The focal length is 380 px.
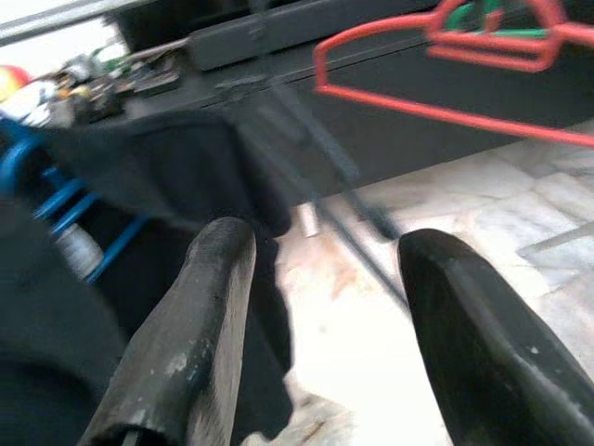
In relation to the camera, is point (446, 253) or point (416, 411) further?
point (416, 411)

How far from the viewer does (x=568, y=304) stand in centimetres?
88.6

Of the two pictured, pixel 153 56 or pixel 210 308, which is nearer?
pixel 210 308

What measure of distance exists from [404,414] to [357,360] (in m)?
0.150

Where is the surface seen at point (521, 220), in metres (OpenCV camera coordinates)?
(0.646, -0.003, 1.089)

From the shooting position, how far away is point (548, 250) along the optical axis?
999 millimetres

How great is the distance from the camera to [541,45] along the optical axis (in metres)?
0.268

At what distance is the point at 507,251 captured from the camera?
3.346 feet

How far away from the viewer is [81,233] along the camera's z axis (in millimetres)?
228

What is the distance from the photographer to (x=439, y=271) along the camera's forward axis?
2.94 inches

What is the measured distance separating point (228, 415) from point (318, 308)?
945 mm

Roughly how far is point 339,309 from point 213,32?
733 mm

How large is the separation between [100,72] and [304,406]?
946mm

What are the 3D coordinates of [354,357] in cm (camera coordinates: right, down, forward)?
(12.6, 31.9, 88.1)

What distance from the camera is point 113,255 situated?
24.6 centimetres

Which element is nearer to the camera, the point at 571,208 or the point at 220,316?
the point at 220,316

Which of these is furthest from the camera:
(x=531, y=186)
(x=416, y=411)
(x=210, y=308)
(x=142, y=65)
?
(x=531, y=186)

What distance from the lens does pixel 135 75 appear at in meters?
0.875

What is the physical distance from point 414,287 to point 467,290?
2.4 centimetres

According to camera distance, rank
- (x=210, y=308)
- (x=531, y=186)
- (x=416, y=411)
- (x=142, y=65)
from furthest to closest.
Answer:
(x=531, y=186)
(x=142, y=65)
(x=416, y=411)
(x=210, y=308)

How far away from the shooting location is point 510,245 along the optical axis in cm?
103.1

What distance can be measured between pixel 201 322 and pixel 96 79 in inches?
40.06

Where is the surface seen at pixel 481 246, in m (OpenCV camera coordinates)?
(0.506, 0.069, 1.043)
